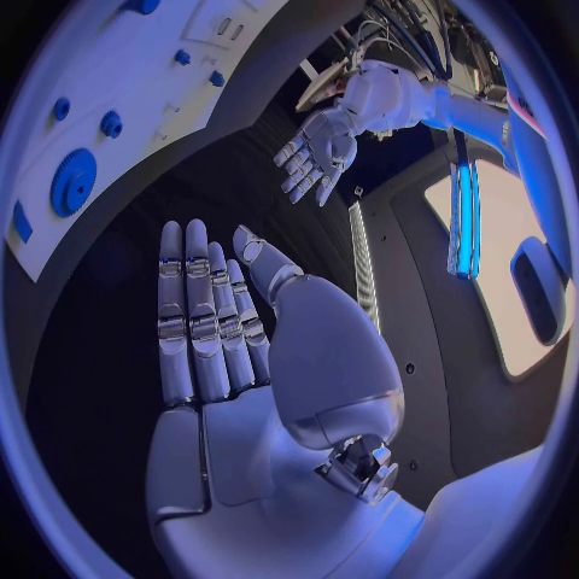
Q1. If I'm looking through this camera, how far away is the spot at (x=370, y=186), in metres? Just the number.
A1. 2.38

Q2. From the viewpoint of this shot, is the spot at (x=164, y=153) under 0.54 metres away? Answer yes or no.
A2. yes

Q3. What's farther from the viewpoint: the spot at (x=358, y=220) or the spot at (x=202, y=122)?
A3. spot at (x=358, y=220)

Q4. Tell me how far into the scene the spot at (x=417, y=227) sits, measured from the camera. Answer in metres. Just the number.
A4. 1.51

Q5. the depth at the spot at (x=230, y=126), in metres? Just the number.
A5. 0.41

